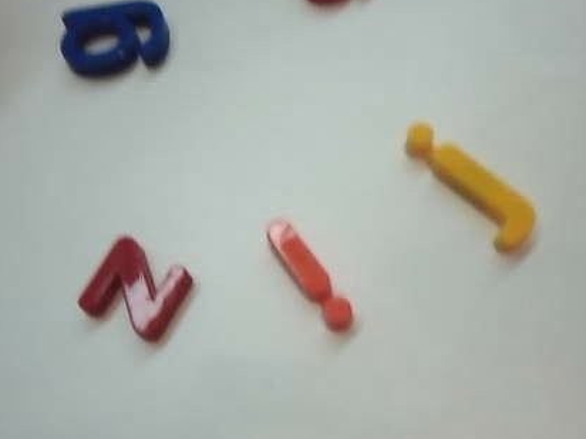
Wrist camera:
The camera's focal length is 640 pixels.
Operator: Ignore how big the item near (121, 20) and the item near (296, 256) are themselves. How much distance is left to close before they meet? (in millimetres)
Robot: Approximately 66 mm.
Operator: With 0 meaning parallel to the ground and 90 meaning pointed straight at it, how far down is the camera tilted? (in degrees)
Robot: Approximately 64°.
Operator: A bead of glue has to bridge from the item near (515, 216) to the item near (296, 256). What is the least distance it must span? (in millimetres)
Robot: Approximately 37 mm.
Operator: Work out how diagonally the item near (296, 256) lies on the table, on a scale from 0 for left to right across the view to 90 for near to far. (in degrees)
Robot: Approximately 57°.
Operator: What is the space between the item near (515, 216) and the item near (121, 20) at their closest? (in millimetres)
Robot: Approximately 77 mm.
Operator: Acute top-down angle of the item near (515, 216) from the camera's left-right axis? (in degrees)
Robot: Approximately 55°.
